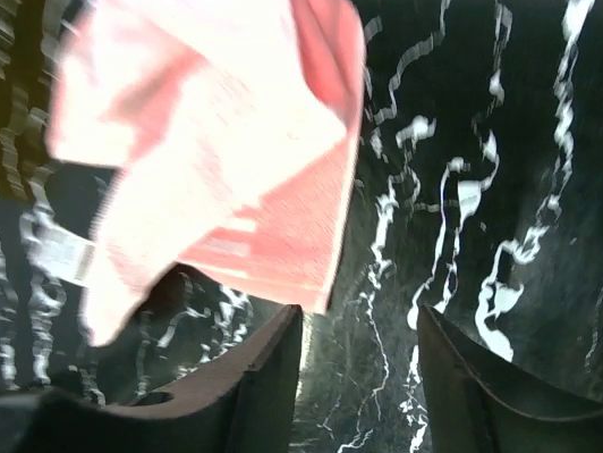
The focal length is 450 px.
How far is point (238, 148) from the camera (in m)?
0.253
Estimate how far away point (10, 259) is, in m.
0.339
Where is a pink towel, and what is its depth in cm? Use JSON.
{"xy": [217, 90], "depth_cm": 23.9}
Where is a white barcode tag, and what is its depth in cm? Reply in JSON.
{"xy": [62, 254], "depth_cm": 28.9}
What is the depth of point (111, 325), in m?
0.284
